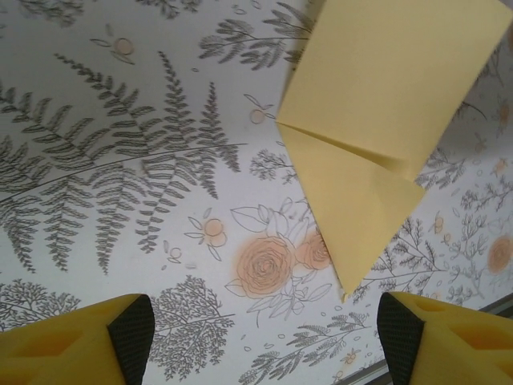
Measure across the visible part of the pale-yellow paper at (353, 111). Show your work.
Actual size ≈ 9.8 cm
Opposite edges: (291, 80), (430, 150)
Size in the image = √((430 − 291)² + (150 − 80)²) = 156 px
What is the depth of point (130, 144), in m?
0.151
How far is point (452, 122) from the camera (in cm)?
24.5
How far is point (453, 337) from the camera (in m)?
0.064
